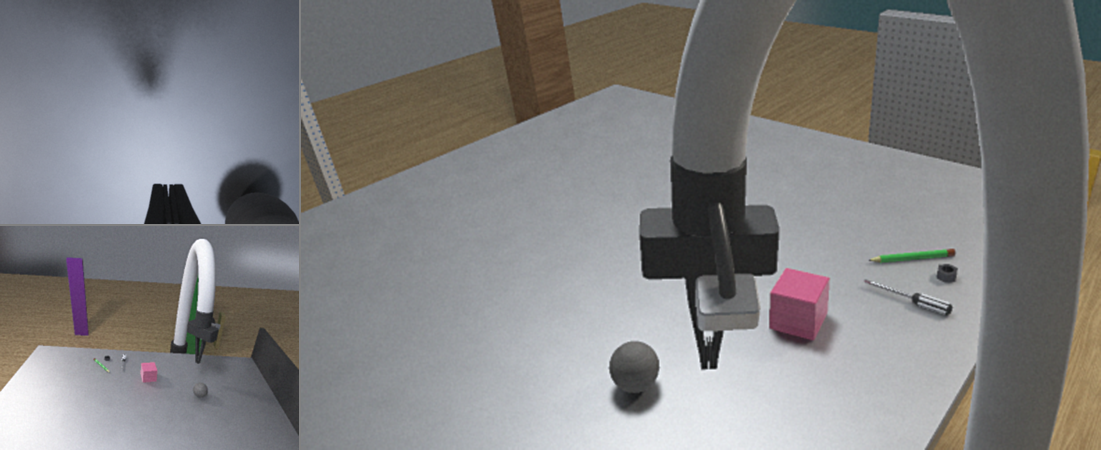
Input: What's the spatial distance between the spot at pixel (159, 11) and the spot at pixel (74, 88), in mm?
Output: roughly 89 millimetres
Input: How far from the camera would you say the spot at pixel (74, 88) is, in mm?
Output: roughly 215 millimetres
Input: how far is it the spot at pixel (205, 24) to the spot at pixel (31, 55)
(in mm)
Output: roughly 135 millimetres
